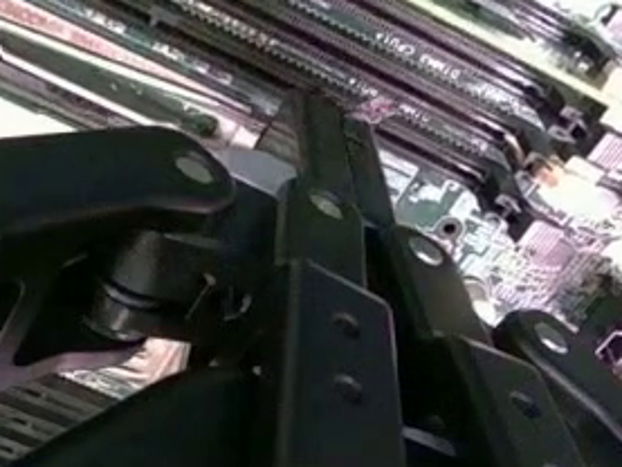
- pixel column 140, row 277 camera depth (m): 0.11
- lens-to-pixel column 10, row 41 distance (m): 0.16
- pixel column 23, row 400 depth from viewpoint (m): 0.20
- nearer the camera, pixel column 41, row 167 or pixel column 16, row 7: pixel column 41, row 167
- pixel column 236, row 427 depth (m): 0.08
- point-to-point distance pixel column 16, row 7–pixel column 23, row 400 (m): 0.09
- viewer distance to pixel column 279, row 461 (m): 0.07
